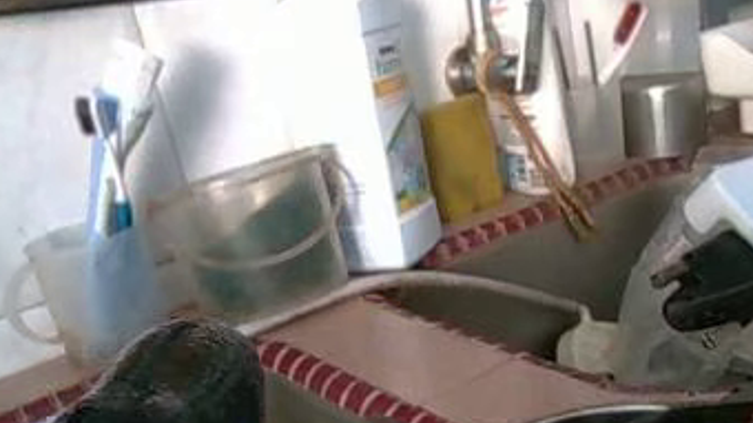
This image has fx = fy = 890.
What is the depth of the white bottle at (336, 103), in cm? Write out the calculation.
True size ≈ 8.4 cm
Edges: (288, 112), (408, 91)
Apparent size = √((408 - 288)² + (112 - 91)²) = 122 px
Distance from the camera = focal length × true size / apparent size = 890 × 8.4 / 122 = 61.3 cm
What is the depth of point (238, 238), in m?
0.536
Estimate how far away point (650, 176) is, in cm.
79.9
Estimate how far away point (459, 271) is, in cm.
68.3
